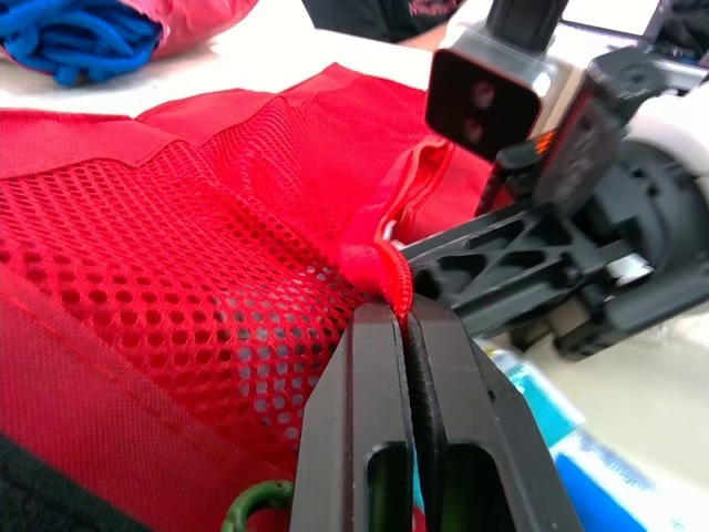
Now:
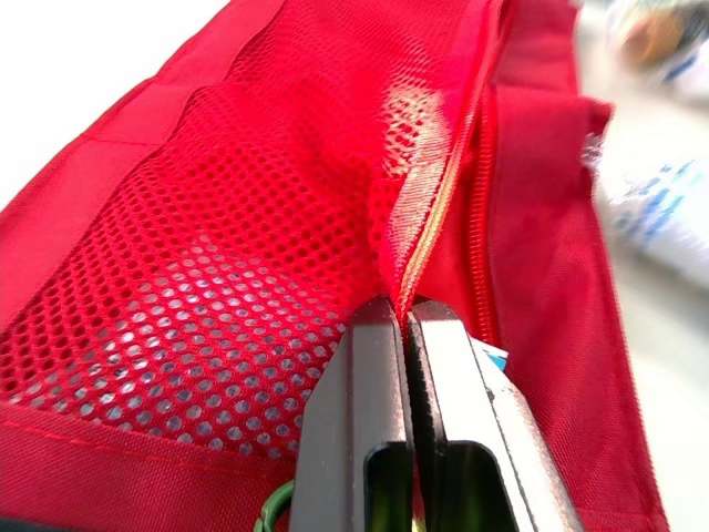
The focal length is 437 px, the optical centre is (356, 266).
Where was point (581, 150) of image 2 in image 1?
hidden
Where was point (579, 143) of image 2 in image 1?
hidden
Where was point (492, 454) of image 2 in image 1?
on the gripper
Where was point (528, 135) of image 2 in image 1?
hidden
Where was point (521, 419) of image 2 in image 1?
on the gripper
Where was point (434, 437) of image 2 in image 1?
on the gripper
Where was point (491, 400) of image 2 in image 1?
on the gripper
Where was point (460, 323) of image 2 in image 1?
on the gripper
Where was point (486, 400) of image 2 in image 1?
on the gripper
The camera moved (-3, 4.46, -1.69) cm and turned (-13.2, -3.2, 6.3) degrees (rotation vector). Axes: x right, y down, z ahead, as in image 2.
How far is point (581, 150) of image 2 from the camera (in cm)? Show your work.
In image 1: hidden, so can't triangulate
Depth ≈ 14.8 cm
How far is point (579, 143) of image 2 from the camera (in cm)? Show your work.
In image 1: hidden, so can't triangulate
Depth ≈ 14.8 cm
